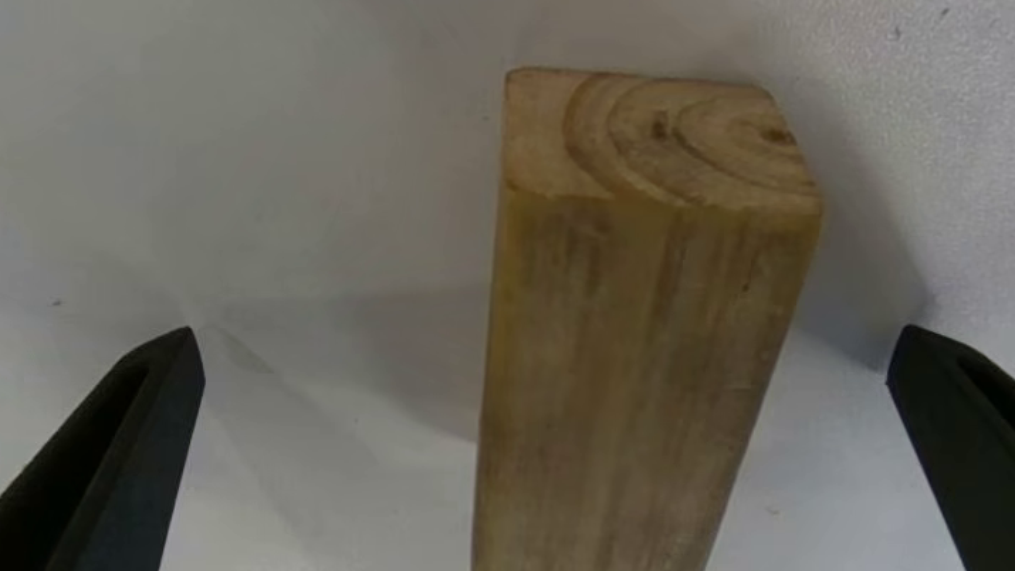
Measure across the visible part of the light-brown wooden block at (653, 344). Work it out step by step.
Real size ≈ 2.9 cm
Edges: (489, 333), (778, 354)
Size in the image = √((778 - 489)² + (354 - 333)²) = 290 px
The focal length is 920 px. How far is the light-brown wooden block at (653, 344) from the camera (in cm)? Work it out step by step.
Distance = focal length · real size / size in the image = 920 · 2.9 / 290 = 9.2 cm
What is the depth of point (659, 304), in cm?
8.7
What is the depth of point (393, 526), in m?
0.15
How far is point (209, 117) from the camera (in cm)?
10.7
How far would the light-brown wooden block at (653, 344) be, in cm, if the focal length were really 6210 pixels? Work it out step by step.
Distance = focal length · real size / size in the image = 6210 · 2.9 / 290 = 62.1 cm
